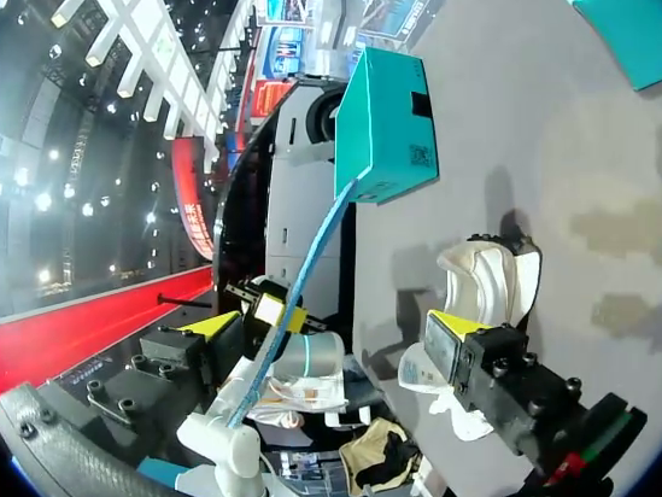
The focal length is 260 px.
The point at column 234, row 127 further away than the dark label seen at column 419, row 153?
Yes.
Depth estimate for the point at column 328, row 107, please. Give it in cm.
It's roughly 267.4 cm from the lens.
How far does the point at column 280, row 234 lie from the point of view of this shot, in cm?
Approximately 264.0 cm.
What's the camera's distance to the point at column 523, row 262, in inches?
9.0 in from the camera.
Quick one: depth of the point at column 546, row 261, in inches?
8.5 in or so.
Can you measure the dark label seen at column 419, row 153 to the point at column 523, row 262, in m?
Looks like 0.294 m.
